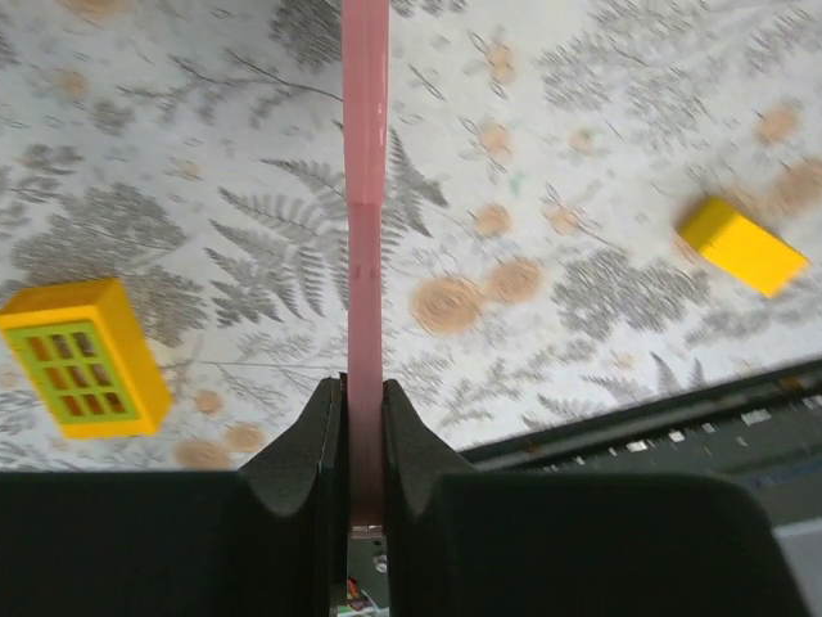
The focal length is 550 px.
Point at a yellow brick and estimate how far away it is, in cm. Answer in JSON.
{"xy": [728, 238], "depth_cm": 26.5}
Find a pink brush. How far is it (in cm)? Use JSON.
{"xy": [365, 420], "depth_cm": 11.7}
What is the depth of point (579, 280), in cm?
30.9
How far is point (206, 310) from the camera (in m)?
0.335
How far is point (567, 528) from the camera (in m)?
0.032
